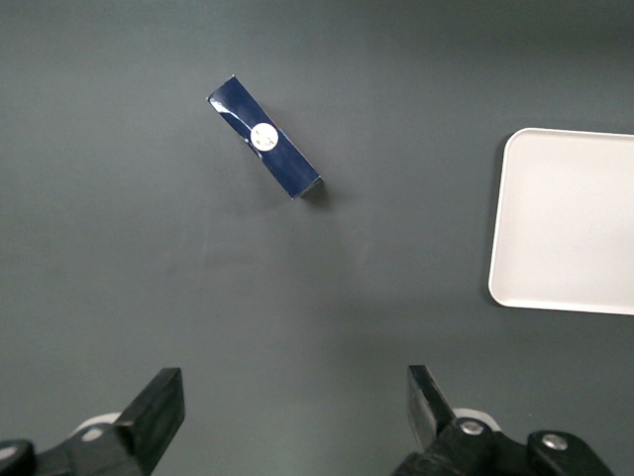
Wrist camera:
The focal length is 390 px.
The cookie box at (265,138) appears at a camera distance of 45.2 centimeters.
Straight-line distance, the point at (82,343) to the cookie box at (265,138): 45.3 centimeters.
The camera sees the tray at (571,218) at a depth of 57.4 centimeters.
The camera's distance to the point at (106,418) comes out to 62.3 centimeters.
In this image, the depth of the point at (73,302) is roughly 60.4 centimeters.
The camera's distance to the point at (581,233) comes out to 57.6 centimeters.
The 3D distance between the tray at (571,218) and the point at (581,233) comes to 2.9 centimeters.
